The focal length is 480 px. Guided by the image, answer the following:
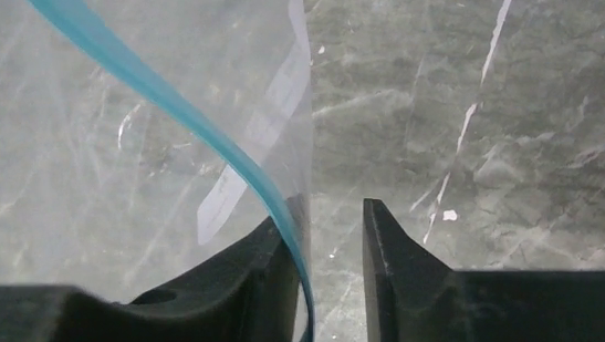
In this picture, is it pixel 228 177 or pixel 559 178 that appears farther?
pixel 228 177

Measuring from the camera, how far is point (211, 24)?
339 millimetres

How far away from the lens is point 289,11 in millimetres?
310

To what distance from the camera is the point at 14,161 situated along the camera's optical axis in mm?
436

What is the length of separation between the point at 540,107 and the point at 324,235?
0.473 ft

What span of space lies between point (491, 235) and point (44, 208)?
0.35 meters

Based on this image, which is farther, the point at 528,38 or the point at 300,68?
the point at 300,68

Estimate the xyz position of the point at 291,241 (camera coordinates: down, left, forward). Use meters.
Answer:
(0.018, 0.002, 0.126)

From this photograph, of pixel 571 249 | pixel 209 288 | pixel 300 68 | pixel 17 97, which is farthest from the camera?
pixel 17 97

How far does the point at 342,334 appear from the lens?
29.0cm

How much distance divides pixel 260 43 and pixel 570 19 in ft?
0.62

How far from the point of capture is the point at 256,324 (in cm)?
8.3

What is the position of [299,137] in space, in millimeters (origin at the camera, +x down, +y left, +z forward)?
(-21, 1, 304)

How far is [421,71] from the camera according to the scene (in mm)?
269

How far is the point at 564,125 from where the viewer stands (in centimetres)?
23.4

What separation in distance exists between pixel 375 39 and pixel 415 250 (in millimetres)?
211

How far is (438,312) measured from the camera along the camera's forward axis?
0.04m
